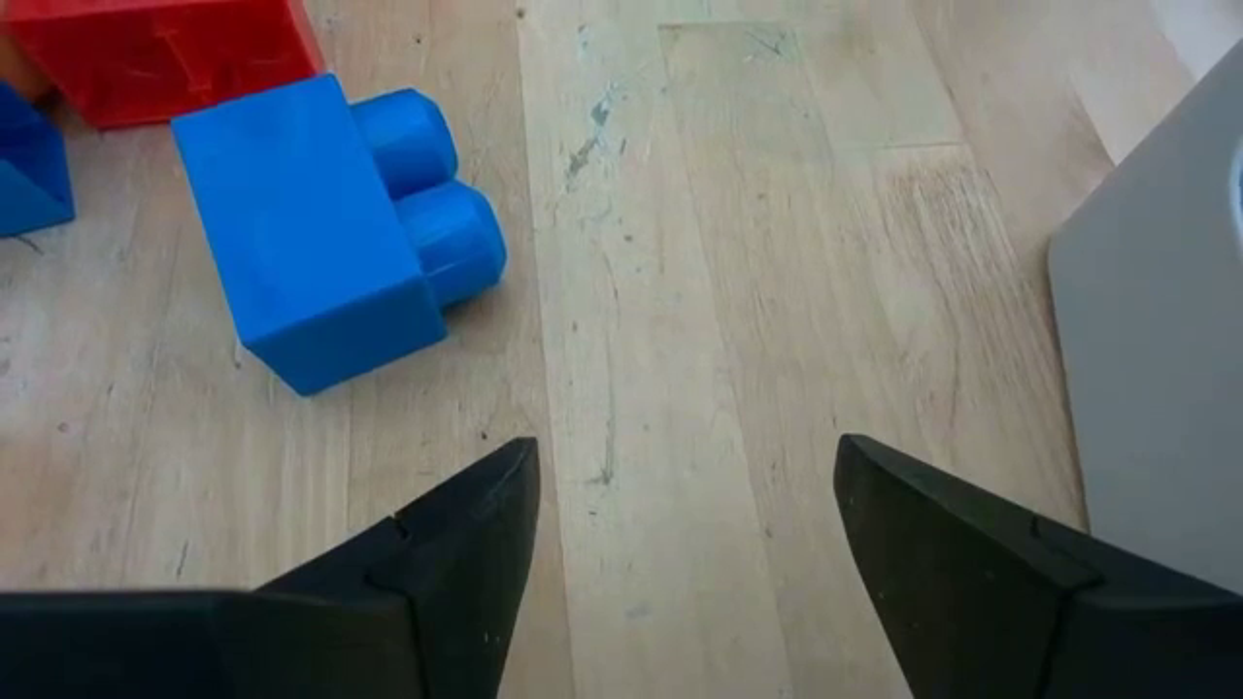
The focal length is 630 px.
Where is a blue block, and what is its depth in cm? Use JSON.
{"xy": [356, 241], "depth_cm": 13.3}
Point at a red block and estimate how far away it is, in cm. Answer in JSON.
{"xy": [144, 59], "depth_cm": 16.3}
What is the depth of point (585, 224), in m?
0.18
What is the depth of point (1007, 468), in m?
0.16
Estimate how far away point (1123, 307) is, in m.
0.15
